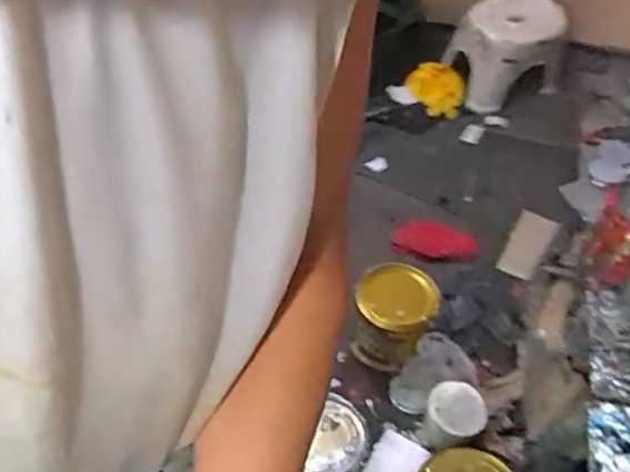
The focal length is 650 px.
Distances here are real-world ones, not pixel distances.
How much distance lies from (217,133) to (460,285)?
159.2cm

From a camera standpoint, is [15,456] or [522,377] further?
[522,377]

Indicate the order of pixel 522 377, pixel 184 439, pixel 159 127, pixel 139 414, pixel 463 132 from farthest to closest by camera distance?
pixel 463 132 → pixel 522 377 → pixel 184 439 → pixel 139 414 → pixel 159 127

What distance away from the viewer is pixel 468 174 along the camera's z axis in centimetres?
205.4

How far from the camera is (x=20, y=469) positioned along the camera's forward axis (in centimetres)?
28.3

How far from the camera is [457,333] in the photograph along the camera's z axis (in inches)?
61.94

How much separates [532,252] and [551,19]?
786mm

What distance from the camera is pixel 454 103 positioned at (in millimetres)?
2173

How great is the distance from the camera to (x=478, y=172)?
2049mm

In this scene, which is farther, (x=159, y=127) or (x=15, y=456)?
(x=15, y=456)

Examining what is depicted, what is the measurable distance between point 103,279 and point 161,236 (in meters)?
0.028

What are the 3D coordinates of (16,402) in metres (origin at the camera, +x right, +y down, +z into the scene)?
(-0.122, 0.068, 0.254)

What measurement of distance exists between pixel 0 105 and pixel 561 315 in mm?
1235

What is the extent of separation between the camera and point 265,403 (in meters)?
0.387

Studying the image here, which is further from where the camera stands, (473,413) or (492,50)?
(492,50)

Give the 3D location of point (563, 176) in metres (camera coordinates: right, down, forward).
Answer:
(0.710, -0.163, 1.912)

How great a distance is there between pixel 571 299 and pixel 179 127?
3.993 feet

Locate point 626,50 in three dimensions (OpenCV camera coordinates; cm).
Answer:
(110.2, -65.0, 242.0)

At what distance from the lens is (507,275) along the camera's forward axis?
1.729 meters

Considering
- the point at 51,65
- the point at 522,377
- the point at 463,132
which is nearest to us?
the point at 51,65

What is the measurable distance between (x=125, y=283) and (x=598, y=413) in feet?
2.520

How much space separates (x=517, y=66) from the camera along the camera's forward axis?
2.174m

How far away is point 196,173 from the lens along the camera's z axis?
23.4cm
